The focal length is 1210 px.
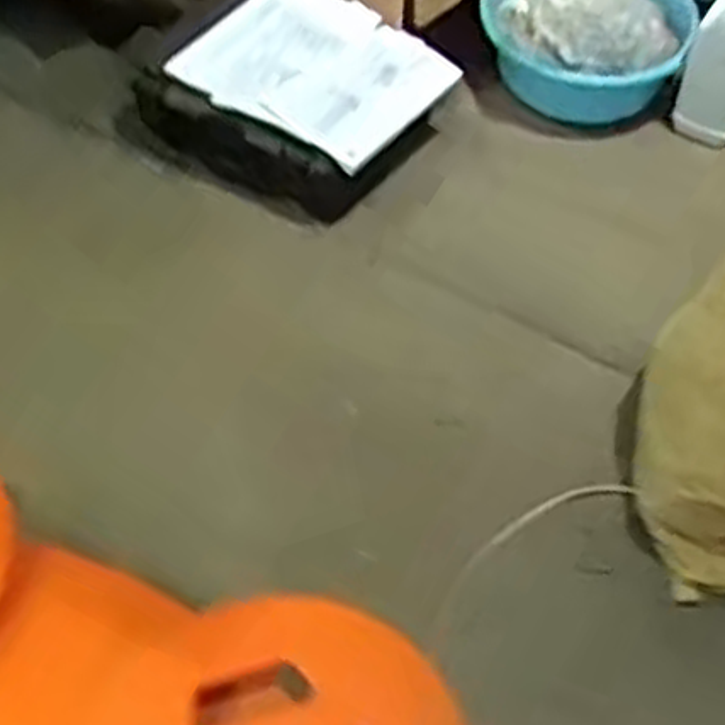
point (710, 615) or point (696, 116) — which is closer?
point (710, 615)

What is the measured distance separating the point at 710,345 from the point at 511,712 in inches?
19.46

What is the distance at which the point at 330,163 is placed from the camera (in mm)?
1844

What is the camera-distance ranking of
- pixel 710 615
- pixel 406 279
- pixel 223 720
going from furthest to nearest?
pixel 406 279, pixel 710 615, pixel 223 720

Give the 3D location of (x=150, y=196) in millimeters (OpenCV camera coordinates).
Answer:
(-338, -266, 2026)

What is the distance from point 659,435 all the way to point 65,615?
0.823 metres

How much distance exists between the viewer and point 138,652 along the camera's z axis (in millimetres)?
906

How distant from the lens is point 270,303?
2040 mm

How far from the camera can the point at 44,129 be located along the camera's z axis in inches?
80.65

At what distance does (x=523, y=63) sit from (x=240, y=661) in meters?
1.280

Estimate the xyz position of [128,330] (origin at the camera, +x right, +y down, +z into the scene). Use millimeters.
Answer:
(-413, -55, 2231)

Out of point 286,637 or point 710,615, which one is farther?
point 710,615

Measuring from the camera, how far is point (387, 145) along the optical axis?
1.924m

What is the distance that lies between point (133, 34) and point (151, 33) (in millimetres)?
40

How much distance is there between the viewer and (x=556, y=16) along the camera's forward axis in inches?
79.46

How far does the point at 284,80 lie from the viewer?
1.838m

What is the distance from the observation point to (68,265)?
2.197 meters

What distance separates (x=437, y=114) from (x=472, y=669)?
0.895 m

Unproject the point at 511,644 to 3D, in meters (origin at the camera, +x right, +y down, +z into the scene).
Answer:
(0.185, 0.350, 1.478)

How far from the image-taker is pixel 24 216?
2169mm

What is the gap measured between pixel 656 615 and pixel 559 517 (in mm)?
182

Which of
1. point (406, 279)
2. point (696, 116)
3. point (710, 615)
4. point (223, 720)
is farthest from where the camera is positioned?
point (696, 116)
